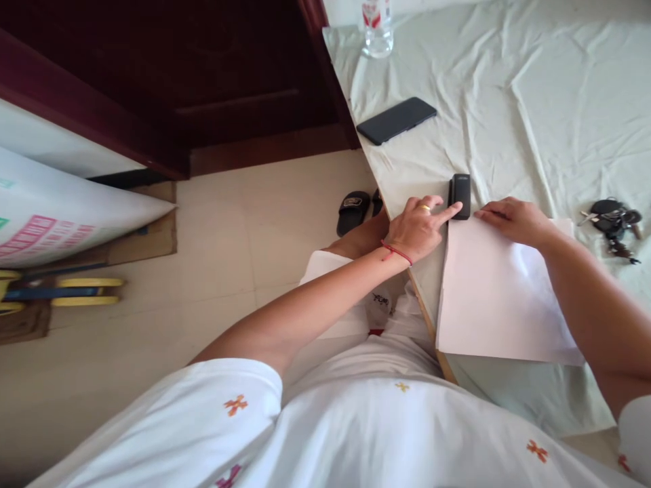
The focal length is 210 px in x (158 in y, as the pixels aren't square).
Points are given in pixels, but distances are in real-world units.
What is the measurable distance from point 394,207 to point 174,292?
1214mm

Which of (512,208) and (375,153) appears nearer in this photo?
(512,208)

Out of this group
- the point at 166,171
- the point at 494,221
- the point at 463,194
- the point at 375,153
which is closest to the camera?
the point at 494,221

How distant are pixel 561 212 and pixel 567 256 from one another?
168 mm

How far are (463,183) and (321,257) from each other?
13.91 inches

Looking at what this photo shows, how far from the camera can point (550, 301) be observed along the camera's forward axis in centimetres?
25.1

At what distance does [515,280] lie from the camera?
274mm

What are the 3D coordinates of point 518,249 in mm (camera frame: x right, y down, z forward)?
(316, 11, 280)

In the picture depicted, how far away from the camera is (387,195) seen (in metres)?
0.392

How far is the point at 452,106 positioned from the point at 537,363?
25.86 inches

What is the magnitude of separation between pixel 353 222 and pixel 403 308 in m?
0.543

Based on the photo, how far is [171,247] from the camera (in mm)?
1292

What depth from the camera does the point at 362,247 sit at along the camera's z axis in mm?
540

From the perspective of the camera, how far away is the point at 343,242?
0.578m

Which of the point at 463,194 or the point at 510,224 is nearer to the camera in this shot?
the point at 510,224

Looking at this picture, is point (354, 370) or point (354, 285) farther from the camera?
point (354, 370)

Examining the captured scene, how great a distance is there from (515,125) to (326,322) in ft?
1.941

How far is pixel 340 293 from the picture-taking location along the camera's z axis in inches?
10.68

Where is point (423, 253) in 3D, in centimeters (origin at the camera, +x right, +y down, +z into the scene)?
(13.9, 1.8, 28.5)

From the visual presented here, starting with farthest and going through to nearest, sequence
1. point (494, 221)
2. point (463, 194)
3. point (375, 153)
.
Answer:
point (375, 153), point (463, 194), point (494, 221)

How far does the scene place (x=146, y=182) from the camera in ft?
4.657

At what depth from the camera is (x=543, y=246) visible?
0.223 metres

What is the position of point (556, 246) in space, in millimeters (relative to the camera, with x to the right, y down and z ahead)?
(299, 3, 207)
